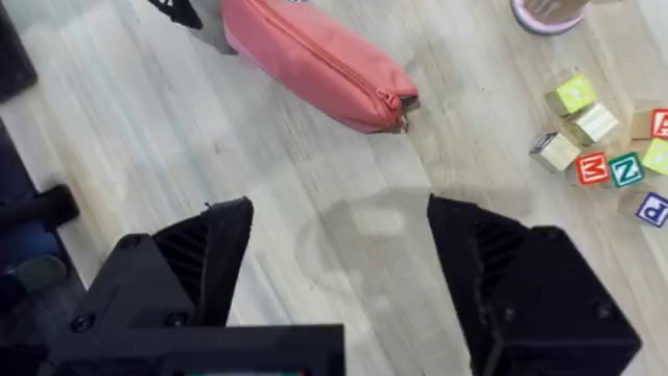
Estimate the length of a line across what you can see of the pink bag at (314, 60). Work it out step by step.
Real size ~ 7.7 cm
Edges: (294, 91), (338, 25)
Size in pixels = sqrt((338 - 294)**2 + (91 - 25)**2) = 79 px
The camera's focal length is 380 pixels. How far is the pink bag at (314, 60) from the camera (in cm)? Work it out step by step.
Depth = focal length * real size / size in pixels = 380 * 7.7 / 79 = 37.0 cm
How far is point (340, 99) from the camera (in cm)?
36.4
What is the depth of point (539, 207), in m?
0.428
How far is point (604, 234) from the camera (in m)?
0.422
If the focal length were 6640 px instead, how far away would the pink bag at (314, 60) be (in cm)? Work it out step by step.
Depth = focal length * real size / size in pixels = 6640 * 7.7 / 79 = 647.2 cm
